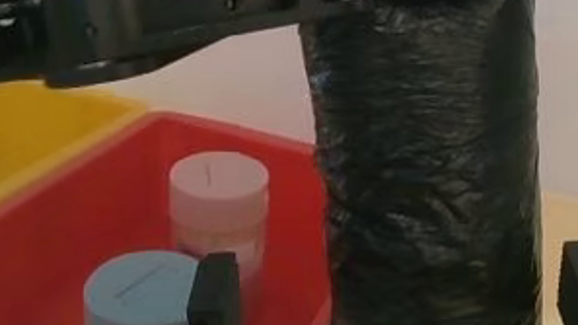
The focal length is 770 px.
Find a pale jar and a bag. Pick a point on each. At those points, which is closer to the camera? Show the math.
Pale jar: at (218, 193), depth ≈ 36.4 cm
Bag: at (421, 137), depth ≈ 13.2 cm
Comparison: 13.2 < 36.4
Closer to the camera: bag
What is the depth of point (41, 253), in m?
0.380
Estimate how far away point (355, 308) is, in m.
0.149
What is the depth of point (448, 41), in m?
0.128
